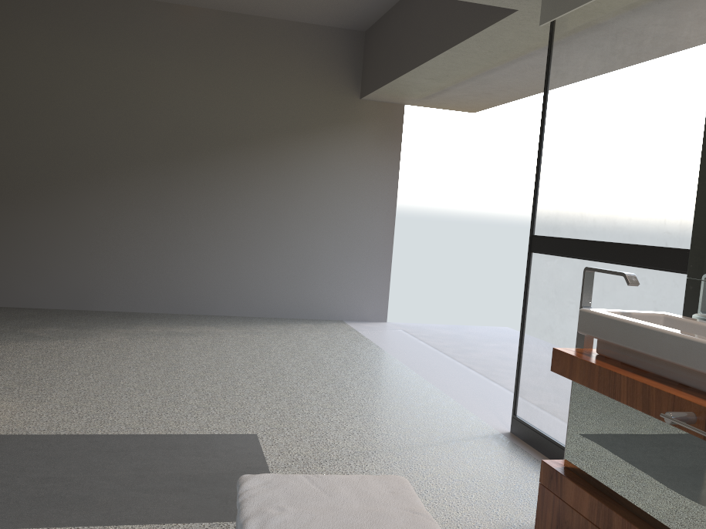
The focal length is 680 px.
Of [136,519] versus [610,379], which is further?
[136,519]

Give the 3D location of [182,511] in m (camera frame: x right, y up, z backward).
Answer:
(-0.62, -0.89, -2.46)

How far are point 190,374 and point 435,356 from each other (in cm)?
215

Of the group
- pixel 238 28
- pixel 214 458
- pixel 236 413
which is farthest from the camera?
pixel 238 28

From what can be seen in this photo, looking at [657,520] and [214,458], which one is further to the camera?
[214,458]

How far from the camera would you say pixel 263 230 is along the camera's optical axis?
22.8 feet

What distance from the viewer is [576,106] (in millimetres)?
5862

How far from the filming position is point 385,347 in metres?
5.92

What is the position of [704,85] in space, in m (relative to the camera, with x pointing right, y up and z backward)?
(2.39, 1.22, -4.70)

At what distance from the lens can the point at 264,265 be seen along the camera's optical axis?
6.98 m

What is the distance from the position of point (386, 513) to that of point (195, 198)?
19.5 ft

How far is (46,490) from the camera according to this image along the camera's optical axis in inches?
100.0

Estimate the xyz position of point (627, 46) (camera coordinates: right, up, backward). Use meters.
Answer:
(3.38, 2.68, -8.47)

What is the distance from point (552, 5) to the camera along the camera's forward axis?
344cm

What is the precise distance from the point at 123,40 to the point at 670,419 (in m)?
6.13

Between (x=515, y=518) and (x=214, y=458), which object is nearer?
(x=515, y=518)

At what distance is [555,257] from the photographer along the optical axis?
5854 mm

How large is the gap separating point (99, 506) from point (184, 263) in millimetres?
4491

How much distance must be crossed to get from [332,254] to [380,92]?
1725 mm

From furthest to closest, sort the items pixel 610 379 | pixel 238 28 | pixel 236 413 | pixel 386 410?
pixel 238 28, pixel 386 410, pixel 236 413, pixel 610 379

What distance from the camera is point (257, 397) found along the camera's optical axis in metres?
4.02

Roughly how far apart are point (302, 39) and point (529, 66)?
266 cm

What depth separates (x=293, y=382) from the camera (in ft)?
14.6
